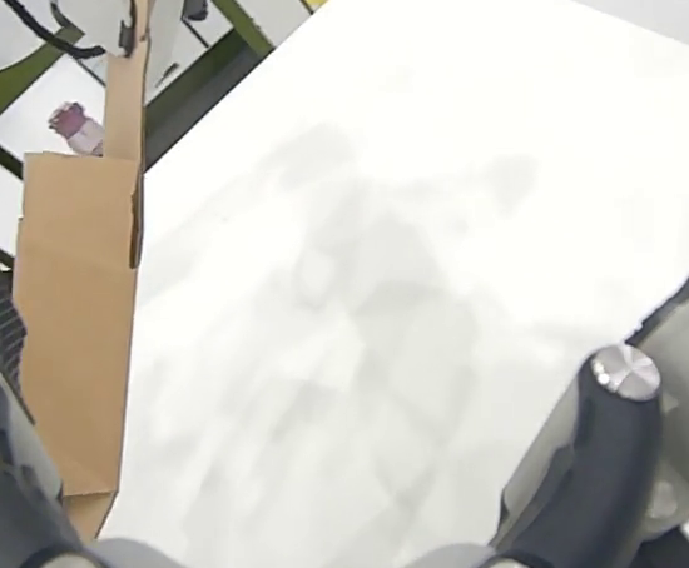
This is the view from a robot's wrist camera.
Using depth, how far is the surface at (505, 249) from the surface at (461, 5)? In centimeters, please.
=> The distance is about 27.5 centimeters.
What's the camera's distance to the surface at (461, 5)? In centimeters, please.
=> 51.5 centimeters or so.
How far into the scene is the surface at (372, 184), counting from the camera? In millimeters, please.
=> 470 millimeters.
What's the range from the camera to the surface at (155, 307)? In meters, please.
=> 0.577 meters.
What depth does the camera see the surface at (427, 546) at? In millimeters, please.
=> About 314 millimeters from the camera.
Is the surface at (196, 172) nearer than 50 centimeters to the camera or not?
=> No.
